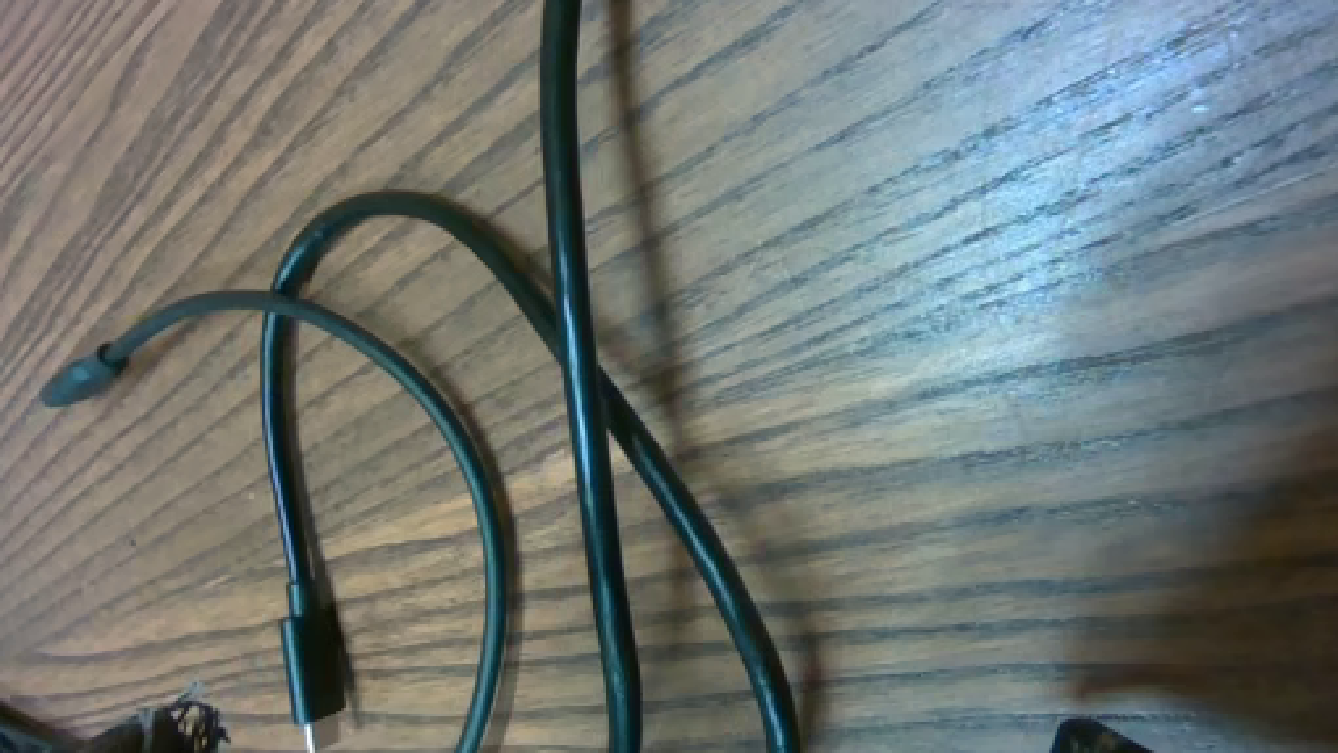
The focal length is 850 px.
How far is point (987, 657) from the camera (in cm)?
11.5
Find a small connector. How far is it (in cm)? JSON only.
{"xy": [310, 633], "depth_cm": 18.4}
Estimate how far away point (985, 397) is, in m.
0.109
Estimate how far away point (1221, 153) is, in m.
0.092
